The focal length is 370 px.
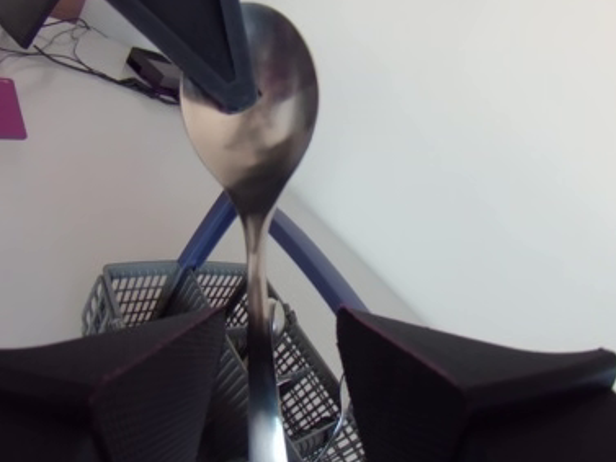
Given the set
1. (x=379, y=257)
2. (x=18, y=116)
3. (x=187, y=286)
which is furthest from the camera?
(x=379, y=257)

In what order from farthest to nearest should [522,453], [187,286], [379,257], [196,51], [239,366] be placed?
[379,257] > [187,286] > [239,366] > [196,51] > [522,453]

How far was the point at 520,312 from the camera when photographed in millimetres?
622

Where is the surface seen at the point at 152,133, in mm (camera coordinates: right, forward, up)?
(-321, 705, 203)

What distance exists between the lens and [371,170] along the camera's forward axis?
766 millimetres

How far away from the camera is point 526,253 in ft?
2.008

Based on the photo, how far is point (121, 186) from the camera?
0.509m

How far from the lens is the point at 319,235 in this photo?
2.506 feet

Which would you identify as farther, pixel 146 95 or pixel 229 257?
pixel 146 95

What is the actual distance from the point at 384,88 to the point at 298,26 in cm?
29.5

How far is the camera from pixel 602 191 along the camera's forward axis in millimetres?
520

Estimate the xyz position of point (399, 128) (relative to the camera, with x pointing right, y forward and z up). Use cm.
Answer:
(18.9, 72.6, 20.9)

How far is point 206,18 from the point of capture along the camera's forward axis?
0.092 meters

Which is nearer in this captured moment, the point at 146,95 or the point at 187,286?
the point at 187,286

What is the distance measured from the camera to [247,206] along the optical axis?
0.135 meters

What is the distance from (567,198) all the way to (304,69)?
65.9 centimetres

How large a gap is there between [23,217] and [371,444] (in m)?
0.440

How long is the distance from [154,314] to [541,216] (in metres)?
0.645

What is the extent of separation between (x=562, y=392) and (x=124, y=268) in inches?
10.54

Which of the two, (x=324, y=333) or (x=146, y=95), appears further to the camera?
(x=146, y=95)

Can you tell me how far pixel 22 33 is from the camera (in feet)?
1.720

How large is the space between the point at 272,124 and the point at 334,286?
0.337ft

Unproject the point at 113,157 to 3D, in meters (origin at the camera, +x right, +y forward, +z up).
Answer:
(-0.324, 0.553, 0.122)
